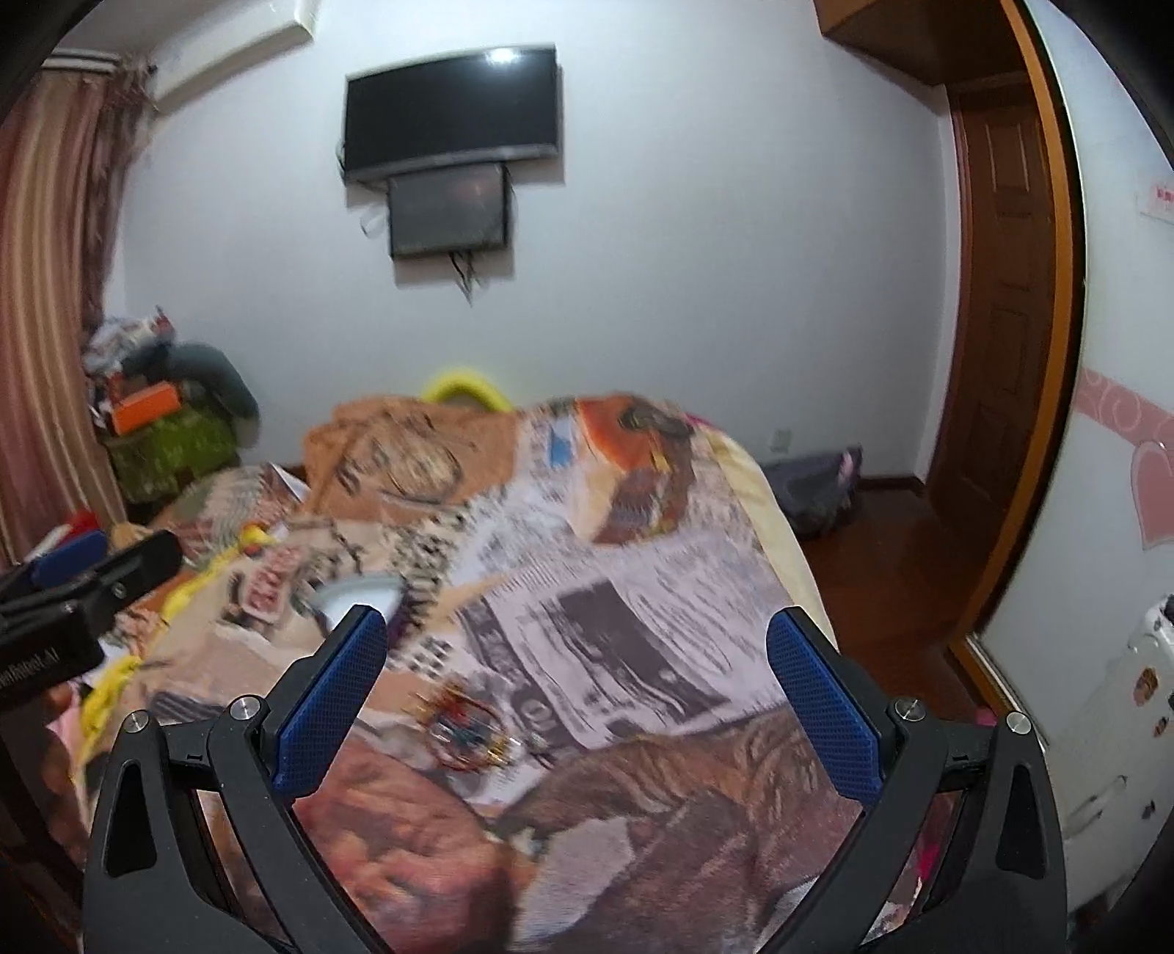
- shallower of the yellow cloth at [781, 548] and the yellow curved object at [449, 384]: The yellow cloth
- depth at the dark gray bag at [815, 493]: 56.8 inches
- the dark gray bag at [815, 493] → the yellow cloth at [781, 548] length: 41.6 inches
